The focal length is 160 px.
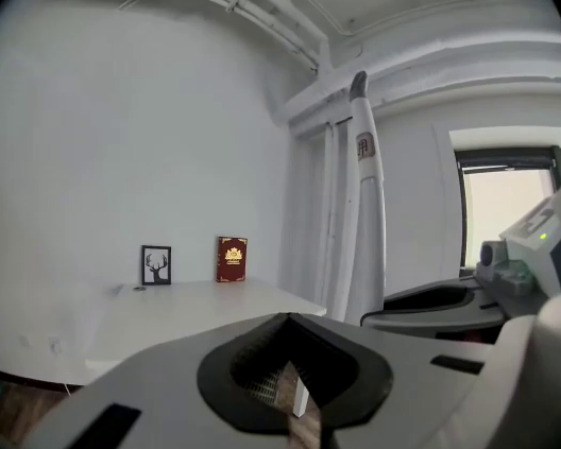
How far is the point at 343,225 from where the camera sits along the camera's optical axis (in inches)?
38.56

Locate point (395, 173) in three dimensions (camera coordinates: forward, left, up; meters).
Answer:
(0.909, -0.764, 0.347)

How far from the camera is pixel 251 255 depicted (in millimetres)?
1068

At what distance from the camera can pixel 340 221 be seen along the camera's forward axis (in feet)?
3.34

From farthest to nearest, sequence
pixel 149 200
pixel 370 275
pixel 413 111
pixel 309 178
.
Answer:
pixel 309 178 > pixel 413 111 > pixel 149 200 > pixel 370 275

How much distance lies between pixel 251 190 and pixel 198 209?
0.37m

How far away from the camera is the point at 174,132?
0.74 metres

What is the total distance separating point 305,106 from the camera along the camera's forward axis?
39.07 inches

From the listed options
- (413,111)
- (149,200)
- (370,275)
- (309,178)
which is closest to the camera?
(370,275)

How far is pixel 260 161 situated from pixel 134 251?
95.2 centimetres

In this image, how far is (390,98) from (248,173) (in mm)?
1034

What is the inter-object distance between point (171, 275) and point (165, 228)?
0.25m

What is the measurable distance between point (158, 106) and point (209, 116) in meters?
0.31

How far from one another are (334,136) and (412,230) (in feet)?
2.79

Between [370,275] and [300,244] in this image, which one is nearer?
[370,275]

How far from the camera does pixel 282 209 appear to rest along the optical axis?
123.8 cm

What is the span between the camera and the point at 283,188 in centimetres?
124.2

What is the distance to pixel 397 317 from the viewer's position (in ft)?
0.29

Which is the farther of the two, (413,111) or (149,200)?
(413,111)

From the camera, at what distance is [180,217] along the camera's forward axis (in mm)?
790

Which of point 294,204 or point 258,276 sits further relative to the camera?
point 294,204

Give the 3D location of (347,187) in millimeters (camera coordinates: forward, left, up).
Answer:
(975, -432, 242)

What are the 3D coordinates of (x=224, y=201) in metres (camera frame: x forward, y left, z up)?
(0.952, 0.341, 0.144)
